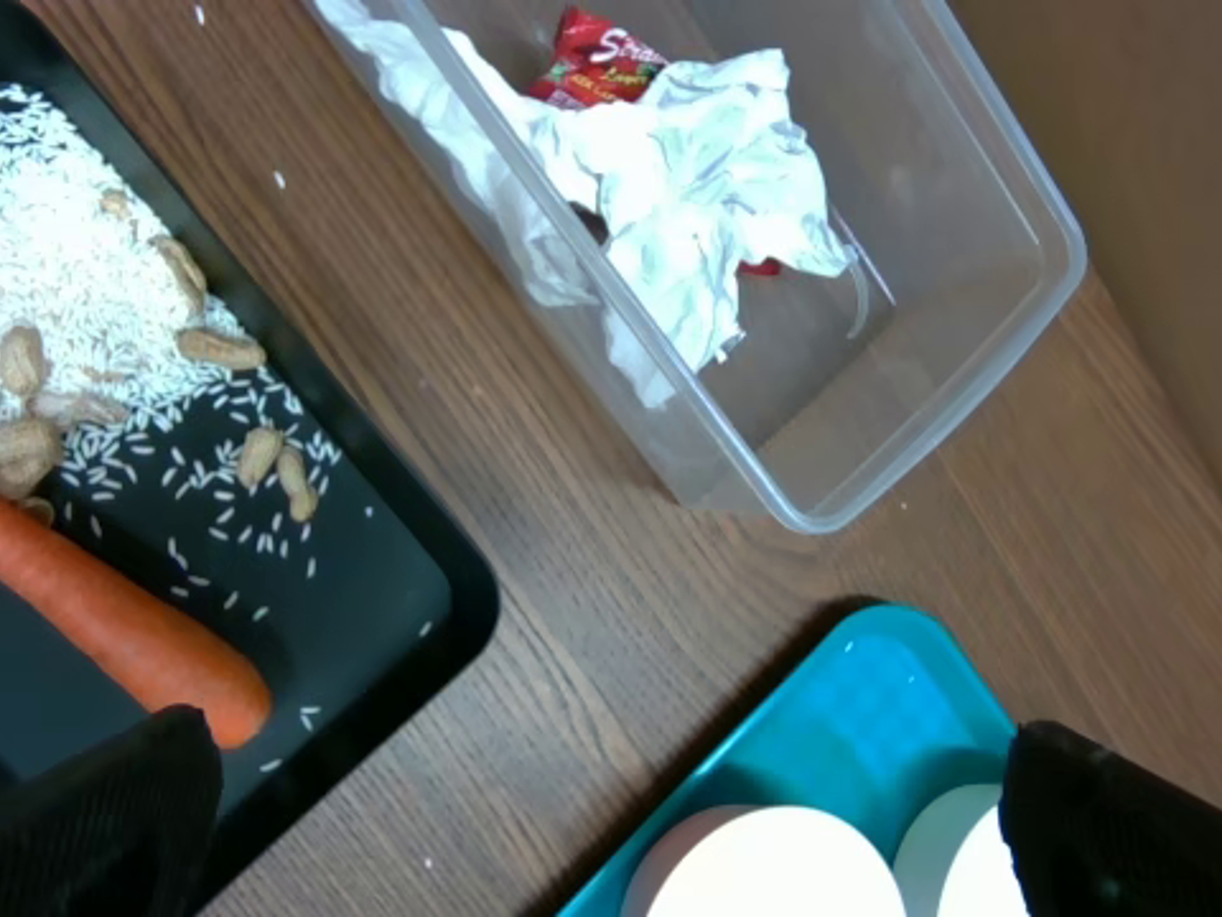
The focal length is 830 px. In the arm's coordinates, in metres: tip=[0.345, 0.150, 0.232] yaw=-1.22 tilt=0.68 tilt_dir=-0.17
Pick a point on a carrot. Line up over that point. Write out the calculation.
Carrot: pixel (171, 663)
Spot straight below the gripper: (375, 615)
Gap right in the image ≈ -0.066 m
Gap up in the image ≈ -0.013 m
Image right, in the arm's axes = (cos(yaw), sin(yaw)) = (cos(-1.22), sin(-1.22)) = (0.344, -0.939)
Image up, in the arm's axes = (-sin(yaw), cos(yaw)) = (0.939, 0.344)
Move = gap right × image right + gap up × image up = -0.066 × (0.344, -0.939) + (-0.013) × (0.939, 0.344) = (-0.035, 0.058) m
Goal = tip + move = (0.345, 0.150) + (-0.035, 0.058) = (0.310, 0.208) m
Length of the move = √((-0.035)² + 0.058²) = 0.068 m
Lined up before the move (within 0.02 m)? 0.068 ≥ 0.02, so no
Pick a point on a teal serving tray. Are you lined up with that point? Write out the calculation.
Teal serving tray: pixel (879, 729)
Spot straight below the gripper: (375, 615)
Gap right in the image ≈ 0.234 m
Gap up in the image ≈ -0.057 m
Image right, in the arm's axes = (cos(yaw), sin(yaw)) = (cos(-1.22), sin(-1.22)) = (0.344, -0.939)
Image up, in the arm's axes = (-sin(yaw), cos(yaw)) = (0.939, 0.344)
Move = gap right × image right + gap up × image up = 0.234 × (0.344, -0.939) + (-0.057) × (0.939, 0.344) = (0.027, -0.239) m
Goal = tip + move = (0.345, 0.150) + (0.027, -0.239) = (0.372, -0.089) m
Length of the move = √(0.027² + (-0.239)²) = 0.241 m
Lined up (within 0.02 m)? 0.241 ≥ 0.02, so no
